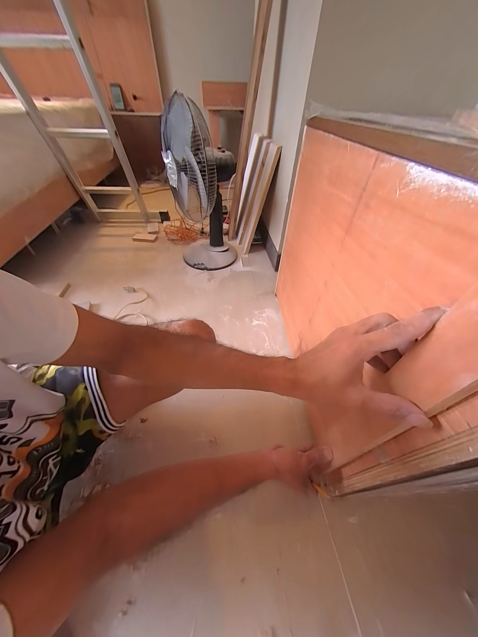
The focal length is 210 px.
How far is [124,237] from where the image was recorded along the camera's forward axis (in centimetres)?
131.9

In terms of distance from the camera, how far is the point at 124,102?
1.709 m

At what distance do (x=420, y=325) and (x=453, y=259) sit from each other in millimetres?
71

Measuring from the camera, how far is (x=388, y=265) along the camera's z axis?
280 mm

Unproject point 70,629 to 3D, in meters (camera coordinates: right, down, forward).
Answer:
(-0.269, 0.496, 0.337)

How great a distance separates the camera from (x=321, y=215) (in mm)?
488

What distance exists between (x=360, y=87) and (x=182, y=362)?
1.129 metres

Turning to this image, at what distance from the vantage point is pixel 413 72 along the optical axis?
72.2 centimetres

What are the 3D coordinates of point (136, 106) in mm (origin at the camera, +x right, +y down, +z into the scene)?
(-857, -1773, 1766)

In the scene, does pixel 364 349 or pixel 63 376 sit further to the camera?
pixel 63 376

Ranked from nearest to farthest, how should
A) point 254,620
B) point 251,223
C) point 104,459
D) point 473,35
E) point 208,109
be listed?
point 254,620 → point 104,459 → point 473,35 → point 251,223 → point 208,109

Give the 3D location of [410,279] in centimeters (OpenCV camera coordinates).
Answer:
(19.9, -4.5, 24.5)

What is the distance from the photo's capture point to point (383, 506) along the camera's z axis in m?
0.463

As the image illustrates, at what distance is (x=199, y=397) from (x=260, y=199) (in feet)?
3.406

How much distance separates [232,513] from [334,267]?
563 millimetres

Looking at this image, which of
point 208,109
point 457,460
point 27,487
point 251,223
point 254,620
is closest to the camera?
point 457,460

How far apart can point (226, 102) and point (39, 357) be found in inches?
81.52

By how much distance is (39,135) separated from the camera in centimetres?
93.7

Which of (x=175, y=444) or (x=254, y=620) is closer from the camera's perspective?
(x=254, y=620)

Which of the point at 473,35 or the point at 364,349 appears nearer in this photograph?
the point at 364,349

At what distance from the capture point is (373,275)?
1.009 ft

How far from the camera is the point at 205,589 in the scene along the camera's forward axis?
383 mm

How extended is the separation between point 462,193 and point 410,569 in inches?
25.24
